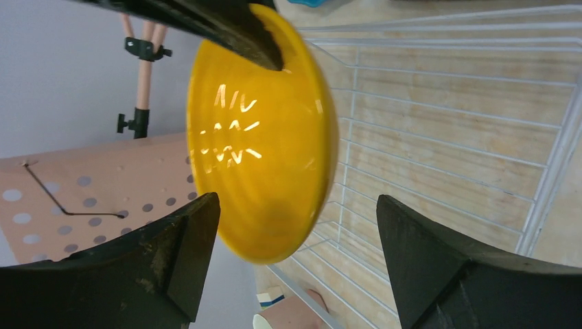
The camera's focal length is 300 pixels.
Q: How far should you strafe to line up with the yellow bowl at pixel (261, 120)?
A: left 2.1 centimetres
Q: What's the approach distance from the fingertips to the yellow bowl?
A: about 5.7 centimetres
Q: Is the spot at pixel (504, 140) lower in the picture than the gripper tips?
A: no
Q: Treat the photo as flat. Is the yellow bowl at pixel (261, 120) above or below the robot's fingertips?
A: above
